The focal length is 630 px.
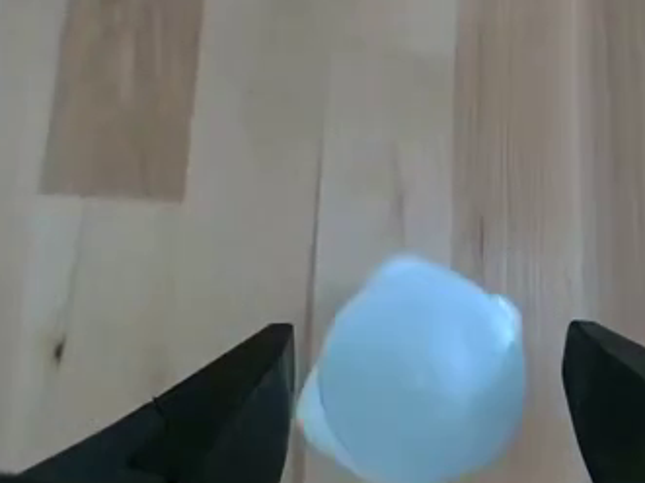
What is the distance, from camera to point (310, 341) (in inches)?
7.83

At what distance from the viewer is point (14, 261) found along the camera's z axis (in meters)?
0.205

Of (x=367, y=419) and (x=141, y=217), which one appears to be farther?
(x=141, y=217)

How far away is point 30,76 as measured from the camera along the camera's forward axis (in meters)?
0.217

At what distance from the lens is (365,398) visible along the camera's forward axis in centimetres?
11.7

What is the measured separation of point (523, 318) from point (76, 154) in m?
0.153

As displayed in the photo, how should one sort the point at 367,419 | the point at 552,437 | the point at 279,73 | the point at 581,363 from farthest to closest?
the point at 279,73
the point at 552,437
the point at 367,419
the point at 581,363

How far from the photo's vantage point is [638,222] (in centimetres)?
20.4

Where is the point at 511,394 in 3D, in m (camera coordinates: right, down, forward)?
(0.036, 0.029, 0.117)

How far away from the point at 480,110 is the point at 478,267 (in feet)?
0.178

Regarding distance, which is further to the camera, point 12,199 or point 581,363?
point 12,199

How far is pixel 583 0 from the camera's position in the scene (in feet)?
0.720

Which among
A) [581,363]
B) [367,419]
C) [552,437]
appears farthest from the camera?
[552,437]

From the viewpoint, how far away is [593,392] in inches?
3.58

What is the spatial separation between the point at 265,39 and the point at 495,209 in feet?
0.316

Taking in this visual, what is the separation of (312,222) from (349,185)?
1.7 centimetres

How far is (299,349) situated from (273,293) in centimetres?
1.9

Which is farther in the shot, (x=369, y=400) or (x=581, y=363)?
(x=369, y=400)

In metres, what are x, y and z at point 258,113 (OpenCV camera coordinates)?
(-0.021, -0.042, 0.213)

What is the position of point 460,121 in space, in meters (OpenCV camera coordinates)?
(0.047, -0.040, 0.212)

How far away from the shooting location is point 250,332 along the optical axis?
20.0 centimetres

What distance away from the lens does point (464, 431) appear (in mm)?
114

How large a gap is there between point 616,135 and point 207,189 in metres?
0.139
